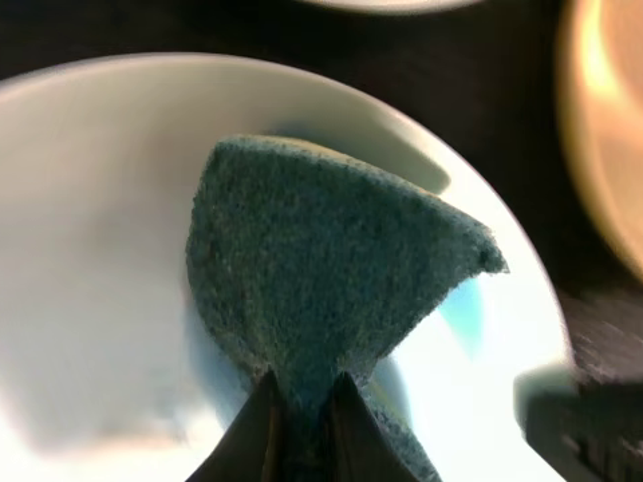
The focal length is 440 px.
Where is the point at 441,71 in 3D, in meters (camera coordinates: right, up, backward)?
(0.034, 0.048, -0.125)

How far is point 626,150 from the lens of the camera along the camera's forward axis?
143 millimetres

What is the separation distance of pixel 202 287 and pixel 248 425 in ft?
0.10

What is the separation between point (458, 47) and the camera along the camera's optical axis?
0.12 meters

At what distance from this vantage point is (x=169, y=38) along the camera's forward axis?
104 millimetres

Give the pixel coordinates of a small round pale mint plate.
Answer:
(32,241)

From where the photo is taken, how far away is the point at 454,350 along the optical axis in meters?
0.13

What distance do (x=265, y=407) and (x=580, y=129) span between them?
0.12 metres

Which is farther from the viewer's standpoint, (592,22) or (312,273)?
(592,22)

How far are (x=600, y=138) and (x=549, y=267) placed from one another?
4.3 centimetres

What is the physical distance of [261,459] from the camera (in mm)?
60

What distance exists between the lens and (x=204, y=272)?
87 mm

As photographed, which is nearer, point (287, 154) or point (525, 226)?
point (287, 154)

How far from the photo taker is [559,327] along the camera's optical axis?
129 millimetres

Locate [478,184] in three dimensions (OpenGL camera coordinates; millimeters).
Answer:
(42, 15, -118)

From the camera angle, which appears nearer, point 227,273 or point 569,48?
point 227,273

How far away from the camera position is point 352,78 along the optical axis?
11.8 cm

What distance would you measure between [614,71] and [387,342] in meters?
0.12
